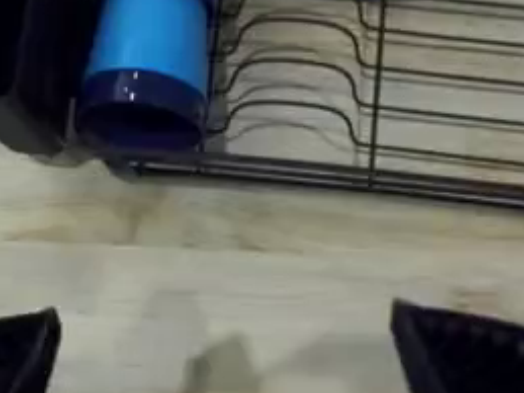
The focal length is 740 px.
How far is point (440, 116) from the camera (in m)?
0.494
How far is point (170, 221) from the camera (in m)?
0.486
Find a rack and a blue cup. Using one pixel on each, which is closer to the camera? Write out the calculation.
Rack: at (504, 86), depth ≈ 49.6 cm
Blue cup: at (146, 90), depth ≈ 40.5 cm
Compare the depths: 40.5 < 49.6
Closer to the camera: blue cup
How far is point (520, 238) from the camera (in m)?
0.474
